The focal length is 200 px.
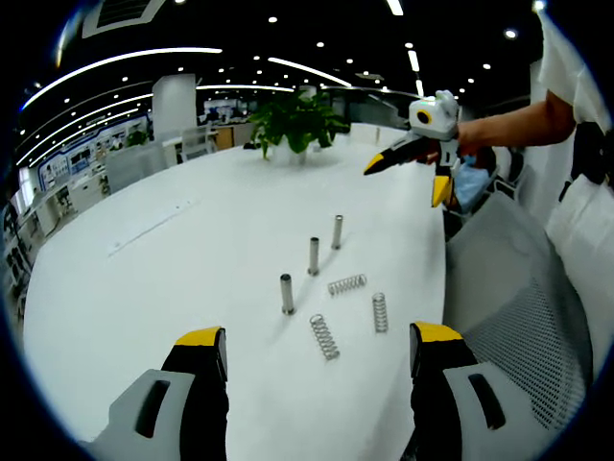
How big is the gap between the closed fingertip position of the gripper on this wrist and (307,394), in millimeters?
101

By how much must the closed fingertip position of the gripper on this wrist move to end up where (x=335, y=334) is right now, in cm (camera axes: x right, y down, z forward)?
(1.9, 5.5, 9.4)

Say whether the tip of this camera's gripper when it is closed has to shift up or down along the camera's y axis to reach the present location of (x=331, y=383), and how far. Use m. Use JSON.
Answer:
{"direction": "down", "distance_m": 0.088}

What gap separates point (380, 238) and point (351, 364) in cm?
24.6

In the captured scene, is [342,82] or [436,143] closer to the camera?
[436,143]

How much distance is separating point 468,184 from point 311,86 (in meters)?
6.080

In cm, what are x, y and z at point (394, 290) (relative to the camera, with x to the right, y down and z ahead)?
(11.3, 8.0, 26.6)

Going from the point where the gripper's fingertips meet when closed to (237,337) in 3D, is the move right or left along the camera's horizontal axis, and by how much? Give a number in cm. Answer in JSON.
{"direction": "left", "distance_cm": 9.2}

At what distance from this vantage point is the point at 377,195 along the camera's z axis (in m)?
0.547

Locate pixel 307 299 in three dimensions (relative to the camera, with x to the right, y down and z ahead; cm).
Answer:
(-1.0, 8.4, 25.2)

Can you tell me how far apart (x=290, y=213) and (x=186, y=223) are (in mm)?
240

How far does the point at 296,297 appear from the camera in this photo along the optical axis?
254 millimetres

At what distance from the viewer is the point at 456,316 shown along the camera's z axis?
23.8 centimetres

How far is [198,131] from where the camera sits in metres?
2.411

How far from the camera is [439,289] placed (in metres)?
0.262

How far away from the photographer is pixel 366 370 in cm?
17.2

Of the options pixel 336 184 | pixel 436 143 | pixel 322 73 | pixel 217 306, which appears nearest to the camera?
pixel 217 306

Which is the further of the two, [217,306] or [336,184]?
[336,184]

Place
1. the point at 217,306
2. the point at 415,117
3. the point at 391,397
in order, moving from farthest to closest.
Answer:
the point at 415,117, the point at 217,306, the point at 391,397

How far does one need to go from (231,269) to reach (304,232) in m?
0.151

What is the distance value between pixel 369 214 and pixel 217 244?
1.067 feet

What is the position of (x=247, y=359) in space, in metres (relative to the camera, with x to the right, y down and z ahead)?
(-0.072, 0.132, 0.176)

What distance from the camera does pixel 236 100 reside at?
501.5 cm

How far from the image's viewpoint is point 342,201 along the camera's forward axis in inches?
19.76

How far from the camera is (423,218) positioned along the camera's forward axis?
0.448 meters

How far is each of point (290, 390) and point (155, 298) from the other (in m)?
0.228

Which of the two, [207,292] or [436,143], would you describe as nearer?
[207,292]
